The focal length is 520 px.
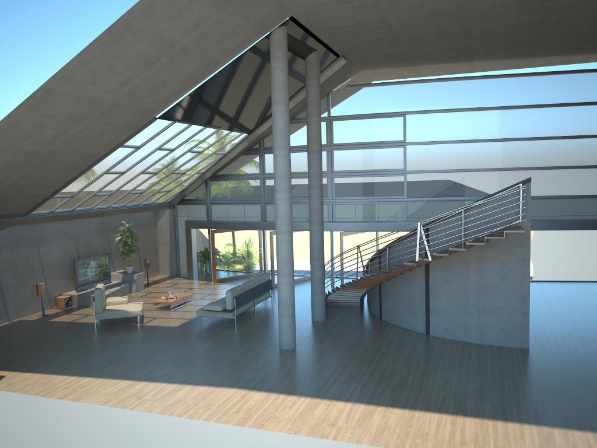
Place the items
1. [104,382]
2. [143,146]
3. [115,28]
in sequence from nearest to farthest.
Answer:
[115,28], [104,382], [143,146]

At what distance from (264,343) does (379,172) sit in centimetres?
738

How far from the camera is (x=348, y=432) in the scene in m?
7.61

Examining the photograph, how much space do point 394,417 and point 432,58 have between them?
1077 centimetres

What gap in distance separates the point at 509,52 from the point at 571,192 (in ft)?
15.2

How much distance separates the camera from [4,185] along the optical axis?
11.4 metres

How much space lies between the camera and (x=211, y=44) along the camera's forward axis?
33.3ft

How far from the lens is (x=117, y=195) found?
51.8 feet

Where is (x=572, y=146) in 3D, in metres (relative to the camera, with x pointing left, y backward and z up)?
(-8.24, -15.53, 2.32)

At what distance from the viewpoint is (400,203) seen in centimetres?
1663

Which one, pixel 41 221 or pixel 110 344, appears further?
pixel 41 221

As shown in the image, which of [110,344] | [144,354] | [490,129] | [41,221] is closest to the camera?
[144,354]

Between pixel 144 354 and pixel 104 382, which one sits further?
pixel 144 354

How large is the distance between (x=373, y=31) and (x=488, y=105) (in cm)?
560

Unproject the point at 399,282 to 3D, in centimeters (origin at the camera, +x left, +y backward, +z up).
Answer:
(-249, -1278, -143)

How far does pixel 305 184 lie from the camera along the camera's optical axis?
694 inches

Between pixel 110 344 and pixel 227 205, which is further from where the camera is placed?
pixel 227 205

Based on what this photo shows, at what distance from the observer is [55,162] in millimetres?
11567

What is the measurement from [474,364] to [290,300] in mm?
3989

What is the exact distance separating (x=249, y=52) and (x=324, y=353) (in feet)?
21.9

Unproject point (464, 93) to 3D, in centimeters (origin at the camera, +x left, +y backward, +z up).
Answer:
(-512, -1596, 402)

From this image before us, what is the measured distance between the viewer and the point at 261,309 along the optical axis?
15.0 metres

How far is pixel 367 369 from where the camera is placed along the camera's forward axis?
33.1ft
